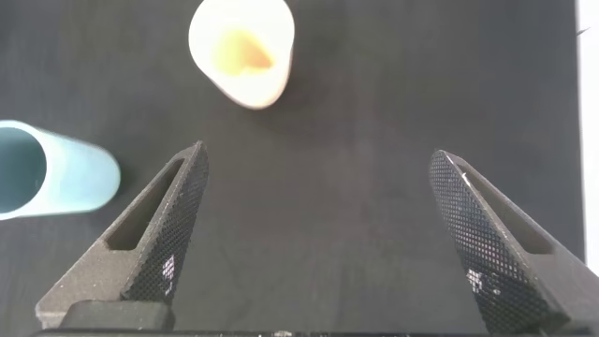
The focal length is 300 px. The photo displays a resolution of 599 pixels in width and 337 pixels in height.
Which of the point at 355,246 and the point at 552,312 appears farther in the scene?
the point at 355,246

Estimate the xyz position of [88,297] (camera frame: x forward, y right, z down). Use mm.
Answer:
(69, -48, 29)

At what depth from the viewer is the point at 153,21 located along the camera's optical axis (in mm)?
339

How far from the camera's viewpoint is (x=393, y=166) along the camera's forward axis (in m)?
0.323

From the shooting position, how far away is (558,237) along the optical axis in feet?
1.033

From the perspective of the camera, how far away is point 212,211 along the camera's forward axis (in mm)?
320

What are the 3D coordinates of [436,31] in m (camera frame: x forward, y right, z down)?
(0.336, 0.155, -0.157)

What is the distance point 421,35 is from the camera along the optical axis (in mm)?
336

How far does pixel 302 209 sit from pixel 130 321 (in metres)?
0.258

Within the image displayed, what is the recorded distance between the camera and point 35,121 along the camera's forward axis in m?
0.330

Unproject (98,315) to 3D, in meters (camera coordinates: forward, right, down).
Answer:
(0.065, -0.043, 0.031)

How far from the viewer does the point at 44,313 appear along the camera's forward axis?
2.61 inches

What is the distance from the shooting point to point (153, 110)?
330 mm

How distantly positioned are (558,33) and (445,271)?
293 mm

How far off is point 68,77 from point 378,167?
0.355 metres

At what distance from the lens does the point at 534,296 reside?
0.073m

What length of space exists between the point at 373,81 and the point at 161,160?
24.5 cm

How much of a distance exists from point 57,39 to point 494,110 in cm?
49.2

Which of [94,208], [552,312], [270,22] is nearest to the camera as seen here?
[552,312]

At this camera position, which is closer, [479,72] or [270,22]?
[270,22]

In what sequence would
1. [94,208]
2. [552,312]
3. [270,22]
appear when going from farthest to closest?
[94,208], [270,22], [552,312]

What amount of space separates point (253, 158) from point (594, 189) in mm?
363

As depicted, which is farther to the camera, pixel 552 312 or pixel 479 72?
pixel 479 72
